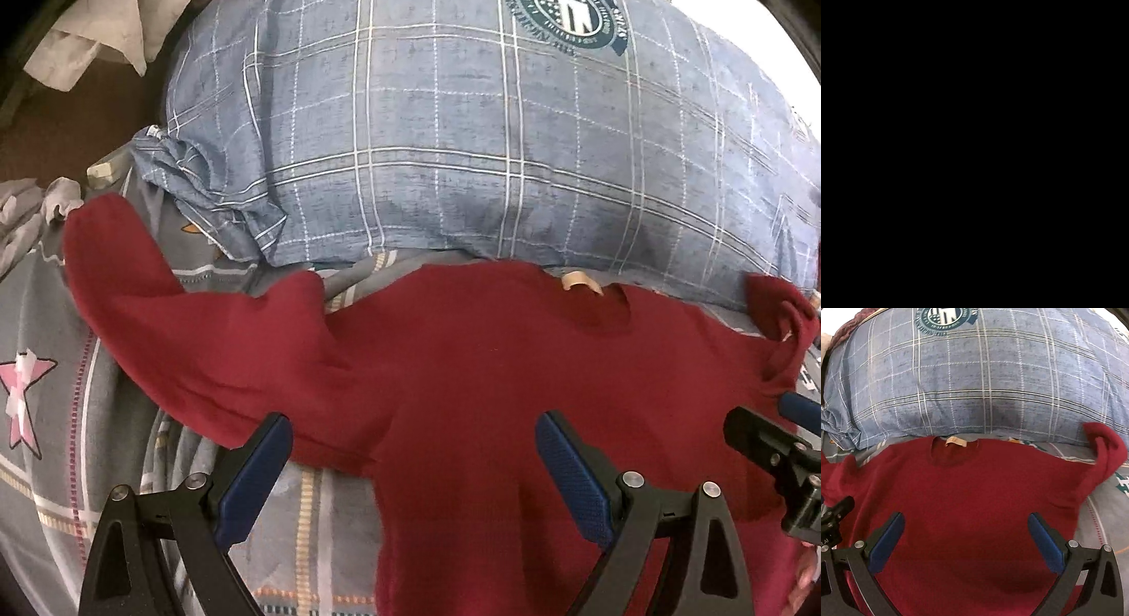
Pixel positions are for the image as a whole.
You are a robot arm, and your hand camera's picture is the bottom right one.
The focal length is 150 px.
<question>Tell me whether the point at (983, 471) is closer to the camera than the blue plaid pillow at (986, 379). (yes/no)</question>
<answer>yes</answer>
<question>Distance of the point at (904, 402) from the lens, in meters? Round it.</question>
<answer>Approximately 0.30m.</answer>
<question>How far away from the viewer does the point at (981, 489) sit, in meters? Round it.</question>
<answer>Roughly 0.20m from the viewpoint.</answer>
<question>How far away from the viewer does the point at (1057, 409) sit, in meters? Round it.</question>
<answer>Around 0.28m.</answer>
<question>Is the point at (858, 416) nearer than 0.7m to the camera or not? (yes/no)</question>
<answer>yes</answer>
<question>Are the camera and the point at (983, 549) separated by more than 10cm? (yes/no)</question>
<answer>yes</answer>
